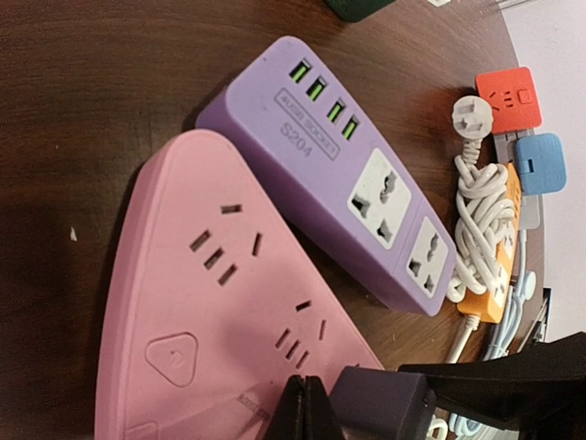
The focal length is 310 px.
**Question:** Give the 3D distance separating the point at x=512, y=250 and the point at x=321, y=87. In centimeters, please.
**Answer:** 25.5 centimeters.

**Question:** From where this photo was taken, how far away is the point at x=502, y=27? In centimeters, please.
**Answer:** 44.8 centimeters.

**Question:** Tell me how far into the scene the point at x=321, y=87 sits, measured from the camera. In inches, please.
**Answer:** 4.4 inches.

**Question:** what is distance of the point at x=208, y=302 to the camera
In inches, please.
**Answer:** 3.1 inches.

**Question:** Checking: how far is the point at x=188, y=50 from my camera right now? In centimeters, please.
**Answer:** 10.9 centimeters.

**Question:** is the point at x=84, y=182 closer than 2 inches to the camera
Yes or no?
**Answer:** No.

